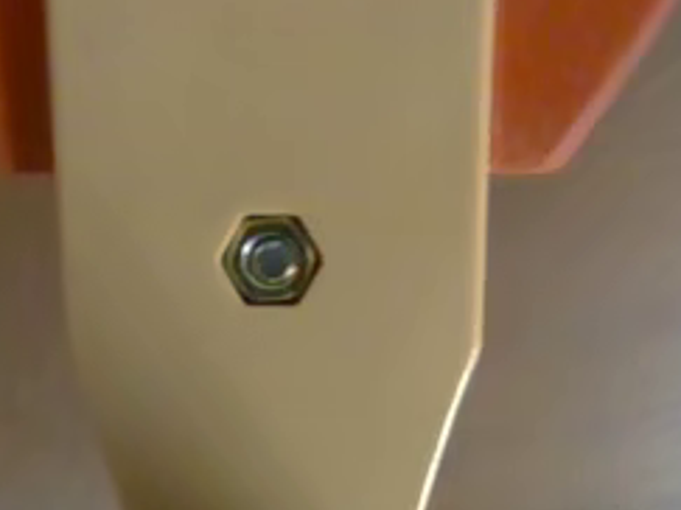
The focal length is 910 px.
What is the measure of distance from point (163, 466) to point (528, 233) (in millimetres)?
131

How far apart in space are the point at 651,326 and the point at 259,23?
0.151 metres

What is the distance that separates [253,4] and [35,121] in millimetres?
19

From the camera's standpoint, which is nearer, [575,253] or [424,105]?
[424,105]

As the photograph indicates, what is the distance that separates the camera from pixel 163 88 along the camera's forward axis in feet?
0.218

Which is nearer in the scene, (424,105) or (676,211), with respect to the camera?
(424,105)

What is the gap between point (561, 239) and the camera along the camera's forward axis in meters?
0.191

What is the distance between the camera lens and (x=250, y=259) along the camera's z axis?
0.070 metres

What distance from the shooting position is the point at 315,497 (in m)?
0.073

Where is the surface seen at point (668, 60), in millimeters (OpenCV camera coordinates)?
(64, -38, 186)

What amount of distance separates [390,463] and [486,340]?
0.124 meters

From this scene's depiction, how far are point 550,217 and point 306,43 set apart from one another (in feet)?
0.430

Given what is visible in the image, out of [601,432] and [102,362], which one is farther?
[601,432]

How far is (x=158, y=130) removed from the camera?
67mm

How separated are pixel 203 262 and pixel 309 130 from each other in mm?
13

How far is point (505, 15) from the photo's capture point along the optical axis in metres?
0.070

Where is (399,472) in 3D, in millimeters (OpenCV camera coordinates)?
(5, 17, 72)

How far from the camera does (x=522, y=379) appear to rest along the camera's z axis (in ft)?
0.640

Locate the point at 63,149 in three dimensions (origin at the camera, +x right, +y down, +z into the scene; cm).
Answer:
(-2.1, -0.8, 6.7)

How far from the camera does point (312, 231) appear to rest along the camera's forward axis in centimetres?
6.9

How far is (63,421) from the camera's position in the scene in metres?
0.189
